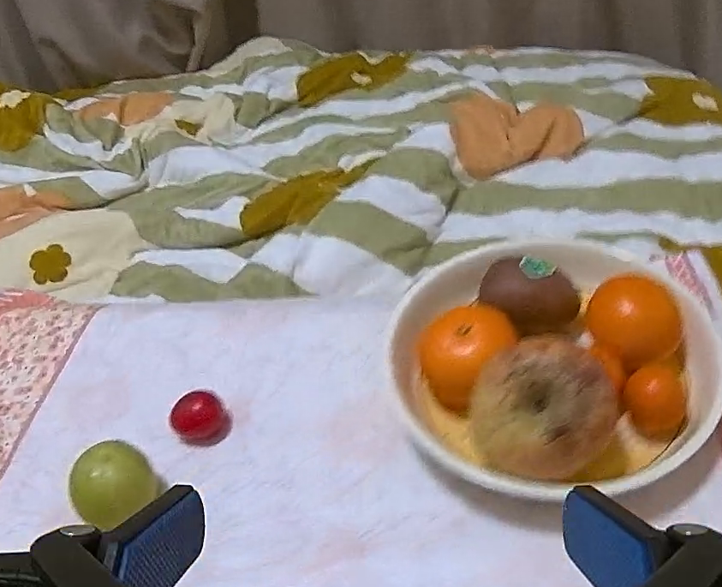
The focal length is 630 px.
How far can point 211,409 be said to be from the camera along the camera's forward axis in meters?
0.370

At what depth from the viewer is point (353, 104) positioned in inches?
45.02

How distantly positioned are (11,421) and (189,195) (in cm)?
61.5

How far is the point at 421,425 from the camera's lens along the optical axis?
0.329m

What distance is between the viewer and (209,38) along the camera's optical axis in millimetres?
1421

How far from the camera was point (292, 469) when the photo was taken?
1.154 feet

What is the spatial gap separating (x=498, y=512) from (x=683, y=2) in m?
1.384

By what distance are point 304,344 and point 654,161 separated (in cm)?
67.3

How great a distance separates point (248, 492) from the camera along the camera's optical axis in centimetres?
34.4

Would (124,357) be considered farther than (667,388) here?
Yes

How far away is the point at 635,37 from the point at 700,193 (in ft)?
2.520

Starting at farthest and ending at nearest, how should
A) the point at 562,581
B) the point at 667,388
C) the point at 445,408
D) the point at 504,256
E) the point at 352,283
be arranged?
the point at 352,283, the point at 504,256, the point at 445,408, the point at 667,388, the point at 562,581

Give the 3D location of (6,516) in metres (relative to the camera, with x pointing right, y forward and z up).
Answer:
(-0.231, 0.350, -0.139)

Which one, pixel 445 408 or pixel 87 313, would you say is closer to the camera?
pixel 445 408

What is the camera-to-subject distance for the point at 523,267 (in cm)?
38.4

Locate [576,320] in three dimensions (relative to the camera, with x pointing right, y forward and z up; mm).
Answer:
(139, 397, -16)

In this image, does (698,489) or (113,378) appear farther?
(113,378)

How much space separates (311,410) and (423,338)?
84mm

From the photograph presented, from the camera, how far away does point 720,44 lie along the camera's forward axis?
117.4cm

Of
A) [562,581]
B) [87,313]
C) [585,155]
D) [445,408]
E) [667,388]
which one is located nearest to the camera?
[562,581]

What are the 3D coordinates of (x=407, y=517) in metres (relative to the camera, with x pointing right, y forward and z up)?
(0.024, 0.318, -0.115)

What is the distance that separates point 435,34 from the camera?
1.426 meters

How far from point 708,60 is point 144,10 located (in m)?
1.300
